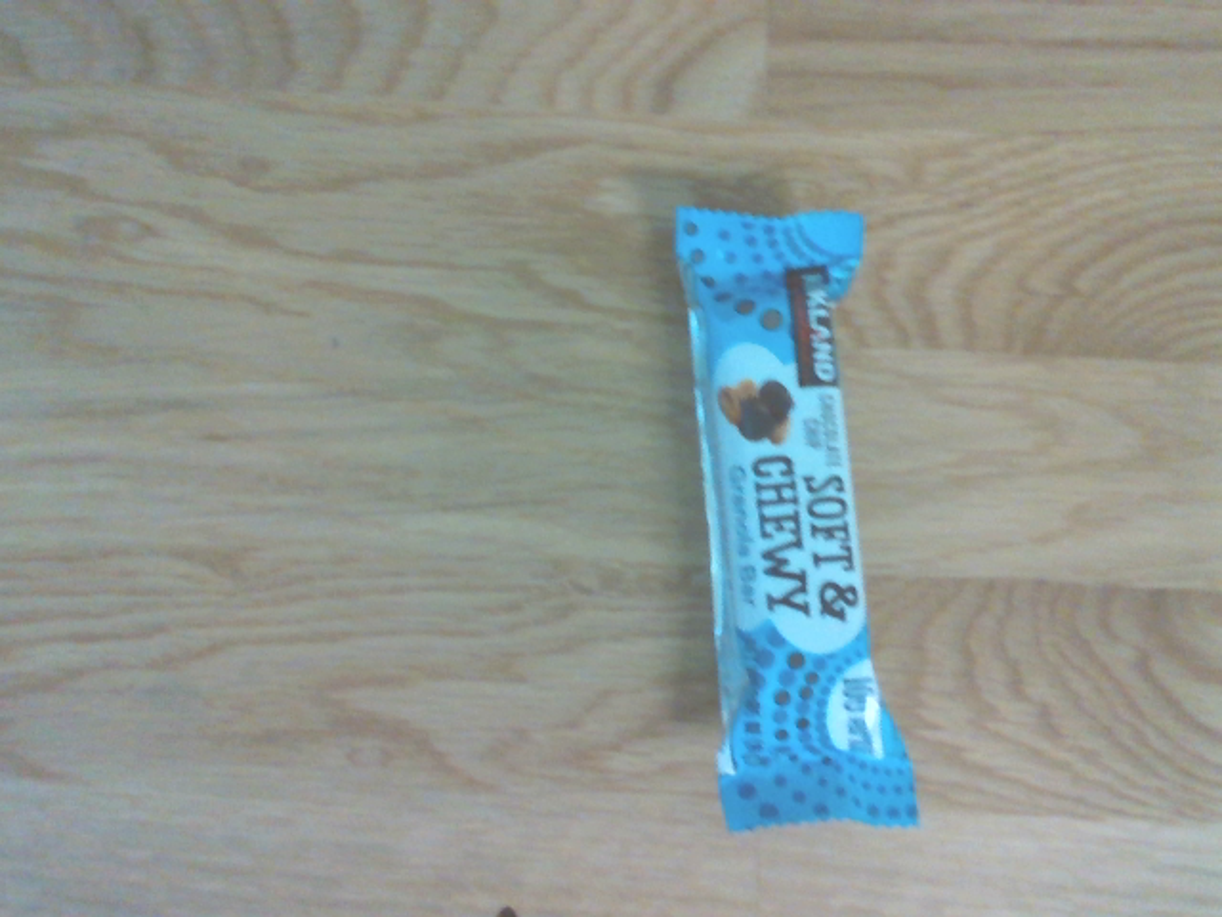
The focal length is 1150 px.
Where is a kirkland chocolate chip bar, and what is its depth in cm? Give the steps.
Position in the image: (812, 753)
Opposite edges: (771, 219), (820, 818)
Size in pixels = sqrt((820 - 771)^2 + (818 - 219)^2) = 601 px
True size ≈ 12.2 cm
Distance = focal length * true size / size in pixels = 1150 * 12.2 / 601 = 23.3 cm
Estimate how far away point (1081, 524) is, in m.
0.26
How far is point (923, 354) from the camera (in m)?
0.26
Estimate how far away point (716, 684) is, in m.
0.25
